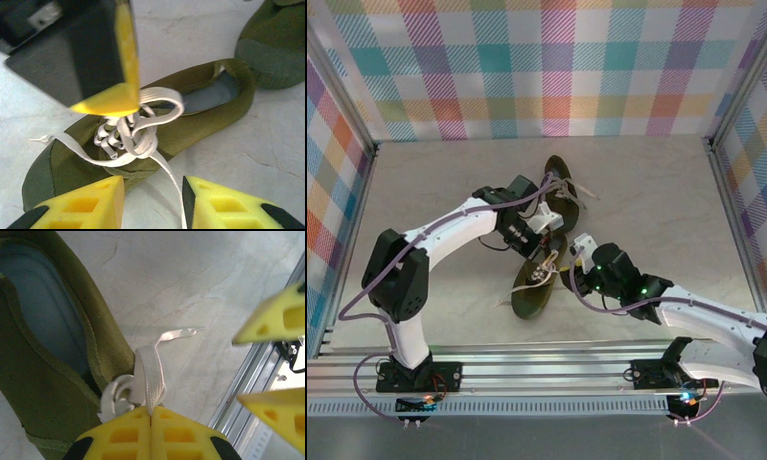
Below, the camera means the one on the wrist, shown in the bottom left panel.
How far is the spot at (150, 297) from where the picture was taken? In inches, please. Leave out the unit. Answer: 7.8
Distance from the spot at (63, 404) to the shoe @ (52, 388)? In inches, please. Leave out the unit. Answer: 0.5
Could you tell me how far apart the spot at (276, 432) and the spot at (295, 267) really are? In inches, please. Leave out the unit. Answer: 13.8
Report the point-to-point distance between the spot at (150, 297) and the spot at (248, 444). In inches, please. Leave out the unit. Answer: 11.8
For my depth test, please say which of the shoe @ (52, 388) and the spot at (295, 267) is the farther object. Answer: spot at (295, 267)
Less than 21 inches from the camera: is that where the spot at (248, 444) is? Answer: yes
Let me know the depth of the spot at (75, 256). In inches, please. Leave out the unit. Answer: 4.8
